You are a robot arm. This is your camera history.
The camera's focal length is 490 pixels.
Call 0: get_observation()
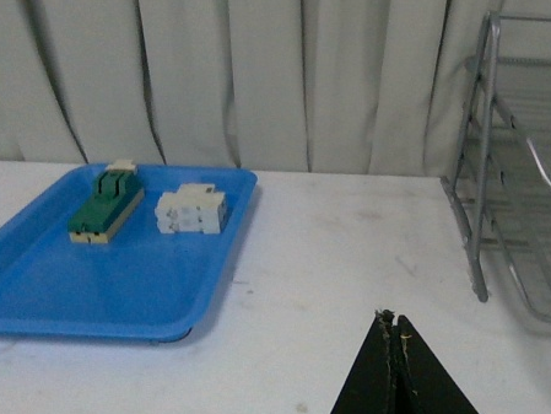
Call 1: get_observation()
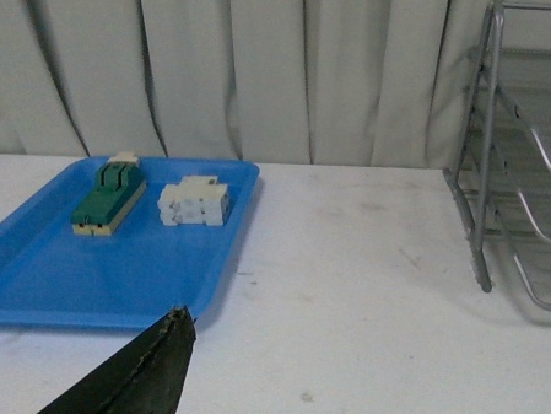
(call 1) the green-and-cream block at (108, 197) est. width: 5.3 centimetres
